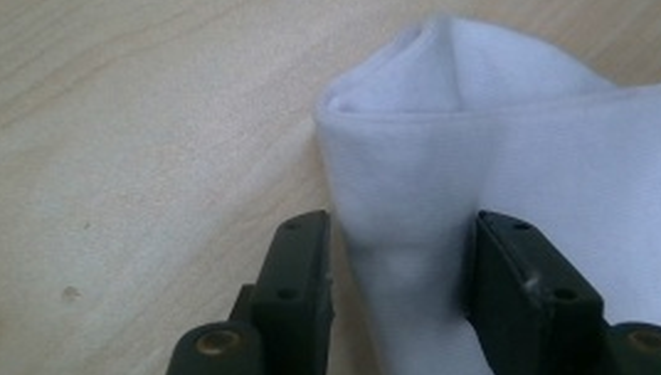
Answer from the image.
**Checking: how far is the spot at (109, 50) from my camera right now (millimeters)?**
~116 mm

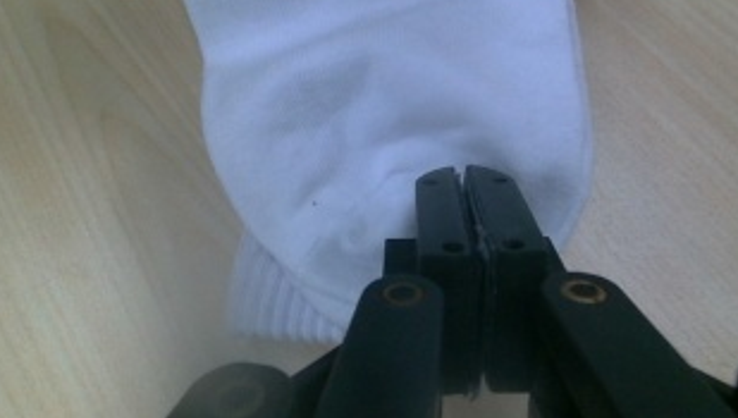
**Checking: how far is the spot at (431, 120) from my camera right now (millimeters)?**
~114 mm

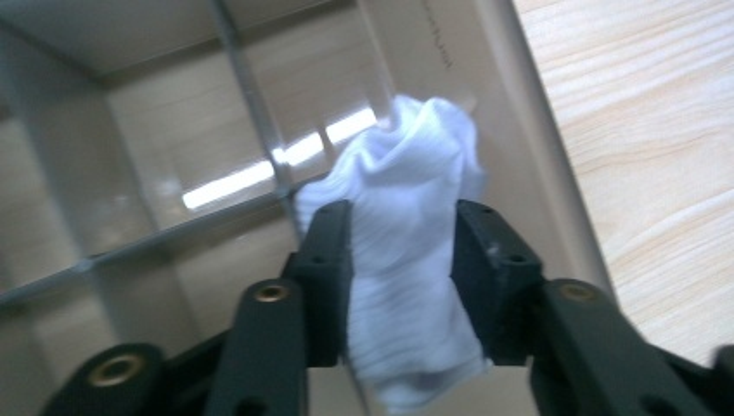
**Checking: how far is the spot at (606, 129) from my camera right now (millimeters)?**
~175 mm

